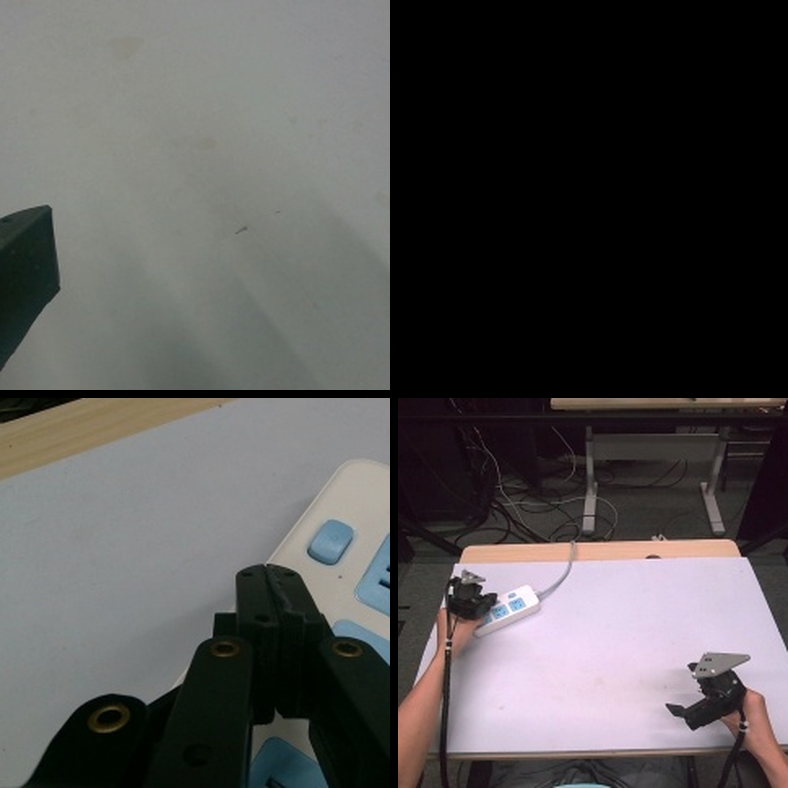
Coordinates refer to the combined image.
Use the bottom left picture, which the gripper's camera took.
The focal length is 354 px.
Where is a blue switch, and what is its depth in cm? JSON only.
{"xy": [332, 541], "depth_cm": 12.4}
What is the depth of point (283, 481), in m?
0.184
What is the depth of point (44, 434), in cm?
25.2
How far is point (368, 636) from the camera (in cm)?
10.7
